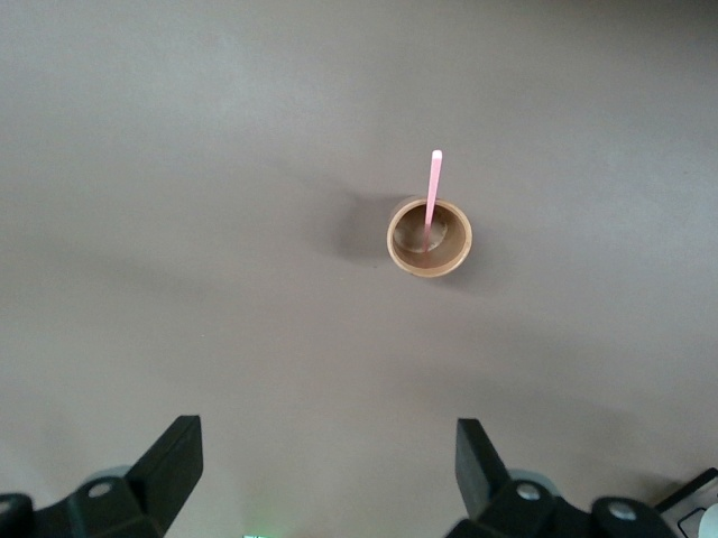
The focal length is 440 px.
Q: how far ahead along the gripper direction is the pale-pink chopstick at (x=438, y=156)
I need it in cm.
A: 20 centimetres.
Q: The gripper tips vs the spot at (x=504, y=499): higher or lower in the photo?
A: Higher.
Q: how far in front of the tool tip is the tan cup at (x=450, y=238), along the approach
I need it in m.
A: 0.35 metres.
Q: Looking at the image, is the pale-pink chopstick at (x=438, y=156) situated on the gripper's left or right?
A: Right.
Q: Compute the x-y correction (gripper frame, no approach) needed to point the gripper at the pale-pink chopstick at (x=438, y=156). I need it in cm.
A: Right by 7 centimetres, up by 13 centimetres.
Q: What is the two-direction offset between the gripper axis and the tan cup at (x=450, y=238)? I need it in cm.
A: Right by 12 centimetres, up by 6 centimetres.
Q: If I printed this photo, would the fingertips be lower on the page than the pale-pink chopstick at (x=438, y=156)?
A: Yes.
